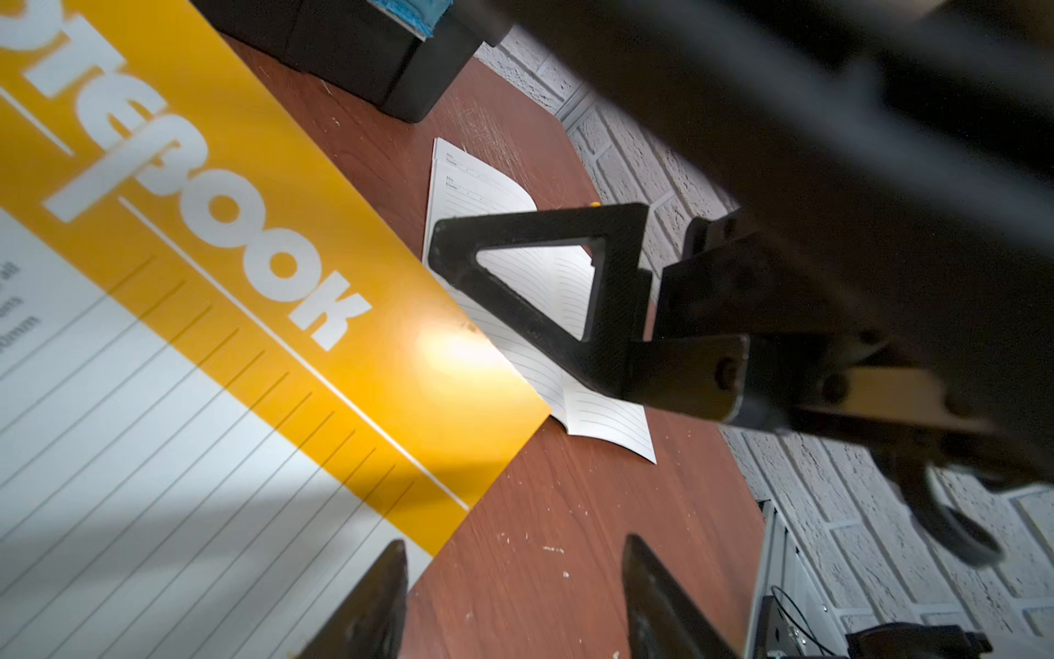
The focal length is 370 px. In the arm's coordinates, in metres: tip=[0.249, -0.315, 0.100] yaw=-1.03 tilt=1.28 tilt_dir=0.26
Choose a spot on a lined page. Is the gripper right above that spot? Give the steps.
Lined page: pixel (170, 486)
Spot straight below the gripper: (363, 593)
Gap right in the image ≈ -0.073 m
Gap up in the image ≈ 0.010 m
Image right, in the arm's axes = (cos(yaw), sin(yaw)) = (cos(-1.03), sin(-1.03)) = (0.515, -0.857)
Image up, in the arm's axes = (-sin(yaw), cos(yaw)) = (0.857, 0.515)
Move = gap right · image right + gap up · image up = -0.073 · (0.515, -0.857) + 0.010 · (0.857, 0.515) = (-0.029, 0.068) m
Goal = tip + move = (0.249, -0.315) + (-0.029, 0.068) = (0.220, -0.247) m
Length of the move = √((-0.029)² + 0.068²) = 0.074 m
Lined up (within 0.02 m)? 0.074 ≥ 0.02, so no
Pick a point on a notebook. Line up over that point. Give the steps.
Notebook: pixel (463, 174)
Spot straight below the gripper: (363, 593)
Gap right in the image ≈ 0.001 m
Gap up in the image ≈ 0.292 m
Image right, in the arm's axes = (cos(yaw), sin(yaw)) = (cos(-1.03), sin(-1.03)) = (0.515, -0.857)
Image up, in the arm's axes = (-sin(yaw), cos(yaw)) = (0.857, 0.515)
Move = gap right · image right + gap up · image up = 0.001 · (0.515, -0.857) + 0.292 · (0.857, 0.515) = (0.251, 0.150) m
Goal = tip + move = (0.249, -0.315) + (0.251, 0.150) = (0.500, -0.165) m
Length of the move = √(0.251² + 0.150²) = 0.292 m
Lined up already (within 0.02 m)? 0.292 ≥ 0.02, so no
